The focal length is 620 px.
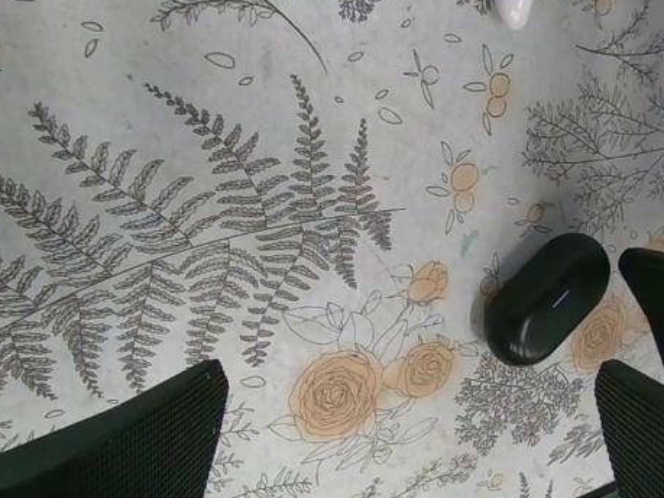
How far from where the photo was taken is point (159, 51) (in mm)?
185

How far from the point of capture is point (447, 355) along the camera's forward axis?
0.263 m

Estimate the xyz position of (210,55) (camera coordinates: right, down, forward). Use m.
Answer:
(-0.034, -0.055, 0.190)

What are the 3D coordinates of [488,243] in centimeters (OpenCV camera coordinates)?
(6.5, -0.2, 25.4)

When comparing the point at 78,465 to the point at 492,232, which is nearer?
the point at 78,465

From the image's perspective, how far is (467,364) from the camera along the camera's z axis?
0.270 metres

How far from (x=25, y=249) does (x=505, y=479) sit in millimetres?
242

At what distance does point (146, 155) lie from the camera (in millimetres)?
191

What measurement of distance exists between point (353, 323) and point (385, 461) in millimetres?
71

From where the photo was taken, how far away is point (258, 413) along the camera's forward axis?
9.15 inches

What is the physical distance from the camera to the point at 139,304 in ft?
0.667

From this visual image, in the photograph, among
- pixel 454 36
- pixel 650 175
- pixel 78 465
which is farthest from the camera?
pixel 650 175

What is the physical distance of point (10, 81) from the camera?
17.3 cm

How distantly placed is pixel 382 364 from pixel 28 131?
0.145 m

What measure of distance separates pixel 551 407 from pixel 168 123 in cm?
22.8

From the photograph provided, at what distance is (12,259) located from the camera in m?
0.185

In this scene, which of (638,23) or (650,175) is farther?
(650,175)

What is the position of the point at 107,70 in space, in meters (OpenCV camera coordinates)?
(-0.059, -0.048, 0.181)

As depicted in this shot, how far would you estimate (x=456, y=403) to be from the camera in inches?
10.79

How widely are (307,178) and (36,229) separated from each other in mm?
80

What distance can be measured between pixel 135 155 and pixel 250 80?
0.041m

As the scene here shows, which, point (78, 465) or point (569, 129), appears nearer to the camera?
point (78, 465)

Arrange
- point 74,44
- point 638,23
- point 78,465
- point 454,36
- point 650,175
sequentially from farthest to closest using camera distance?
point 650,175
point 638,23
point 454,36
point 74,44
point 78,465
